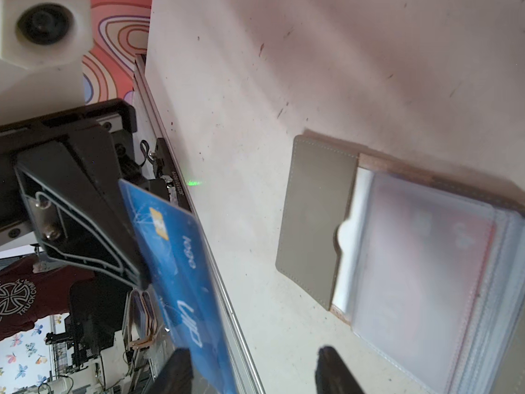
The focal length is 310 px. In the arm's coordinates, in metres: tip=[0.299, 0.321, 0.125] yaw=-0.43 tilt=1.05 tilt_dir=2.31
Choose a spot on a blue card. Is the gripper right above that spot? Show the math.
Blue card: at (166, 226)
Spot straight below the gripper: (433, 283)
Error right in the picture: about -0.032 m
Error up in the picture: about 0.035 m
Picture right, in the arm's axes = (cos(yaw), sin(yaw)) = (cos(-0.43), sin(-0.43)) = (0.909, -0.417)
Picture up, in the arm's axes = (-sin(yaw), cos(yaw)) = (0.417, 0.909)
Move = error right * picture right + error up * picture up = -0.032 * (0.909, -0.417) + 0.035 * (0.417, 0.909) = (-0.014, 0.045) m
New position = tip + move = (0.299, 0.321) + (-0.014, 0.045) = (0.285, 0.366) m
Length of the move = sqrt((-0.014)^2 + 0.045^2) = 0.047 m
Lined up (within 0.02 m)? 0.047 >= 0.02, so no
